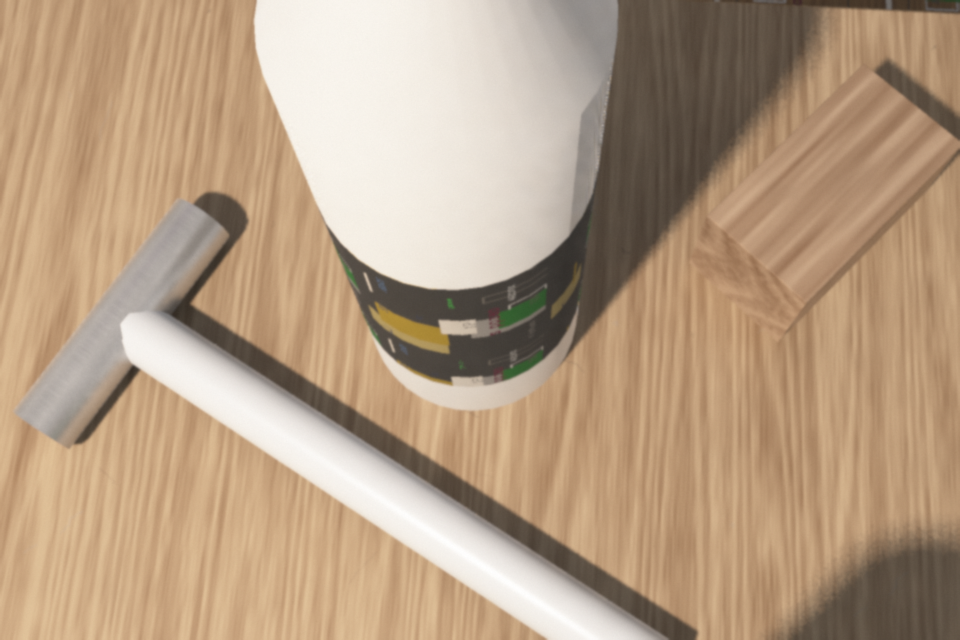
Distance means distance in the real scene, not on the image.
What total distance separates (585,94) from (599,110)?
20mm

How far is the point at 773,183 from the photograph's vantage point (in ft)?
1.534

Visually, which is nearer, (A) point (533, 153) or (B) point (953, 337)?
(A) point (533, 153)

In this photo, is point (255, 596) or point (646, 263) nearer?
point (255, 596)

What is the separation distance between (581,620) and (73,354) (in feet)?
0.745

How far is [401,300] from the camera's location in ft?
1.219

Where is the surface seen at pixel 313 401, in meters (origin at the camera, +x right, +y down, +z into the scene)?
(-0.070, 0.034, 0.503)

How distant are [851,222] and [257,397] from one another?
0.792 ft

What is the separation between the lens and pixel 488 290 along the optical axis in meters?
0.356

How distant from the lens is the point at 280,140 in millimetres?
539

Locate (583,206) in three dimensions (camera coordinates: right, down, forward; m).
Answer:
(0.030, -0.033, 0.350)

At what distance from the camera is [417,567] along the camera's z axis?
48.1cm

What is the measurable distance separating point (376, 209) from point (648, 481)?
228mm

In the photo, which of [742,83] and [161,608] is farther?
[742,83]

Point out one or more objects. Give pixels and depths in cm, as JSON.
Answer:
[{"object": "hammer", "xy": [295, 434], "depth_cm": 47.3}]

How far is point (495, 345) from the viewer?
0.412 metres

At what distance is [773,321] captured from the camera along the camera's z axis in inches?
19.31

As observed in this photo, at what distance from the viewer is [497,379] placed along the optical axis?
0.456 meters
